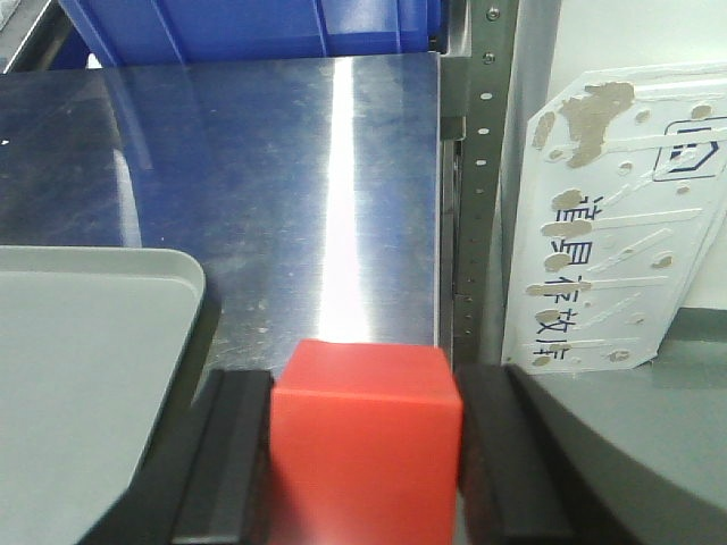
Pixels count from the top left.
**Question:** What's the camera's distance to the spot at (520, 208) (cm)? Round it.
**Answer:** 85

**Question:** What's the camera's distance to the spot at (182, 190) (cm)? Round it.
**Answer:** 40

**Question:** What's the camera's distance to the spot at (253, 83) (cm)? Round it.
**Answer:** 49

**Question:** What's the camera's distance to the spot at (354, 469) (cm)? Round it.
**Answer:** 10

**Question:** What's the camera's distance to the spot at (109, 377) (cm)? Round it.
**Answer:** 30

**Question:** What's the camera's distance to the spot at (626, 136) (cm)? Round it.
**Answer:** 76

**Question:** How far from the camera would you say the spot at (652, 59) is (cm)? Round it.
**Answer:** 71

